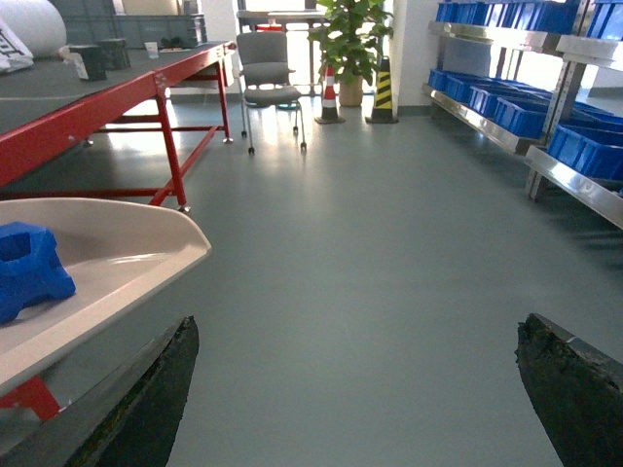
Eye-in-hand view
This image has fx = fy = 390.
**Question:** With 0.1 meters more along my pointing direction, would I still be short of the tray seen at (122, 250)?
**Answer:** Yes.

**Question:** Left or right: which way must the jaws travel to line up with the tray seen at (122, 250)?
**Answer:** left

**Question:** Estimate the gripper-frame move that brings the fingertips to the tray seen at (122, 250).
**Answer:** 0.164 meters to the left, then 0.086 meters down, then 0.177 meters forward.

